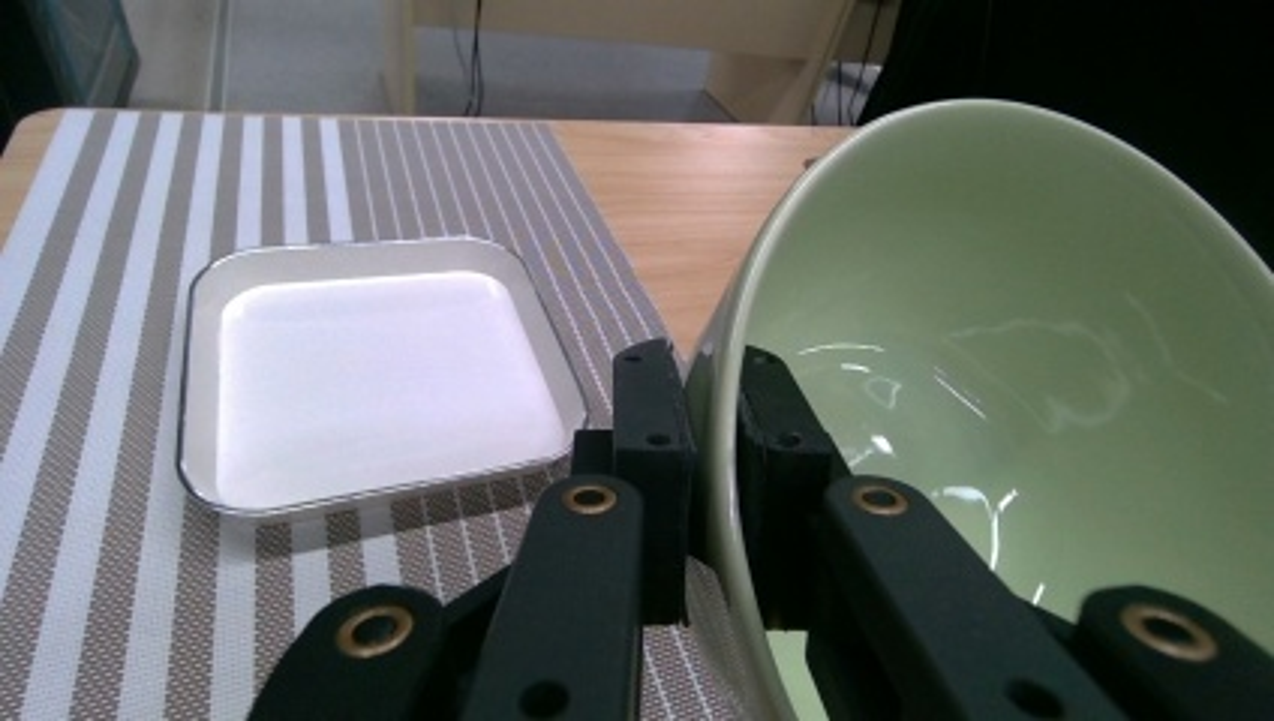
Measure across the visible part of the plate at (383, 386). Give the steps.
Physical span: about 15.0 cm
Opposite edges: (184, 388), (568, 368)
Span in the image = sqrt((568 - 184)^2 + (388 - 368)^2) = 385 px
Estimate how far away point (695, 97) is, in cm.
231.7
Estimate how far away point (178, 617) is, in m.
0.204
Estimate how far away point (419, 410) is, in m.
0.282
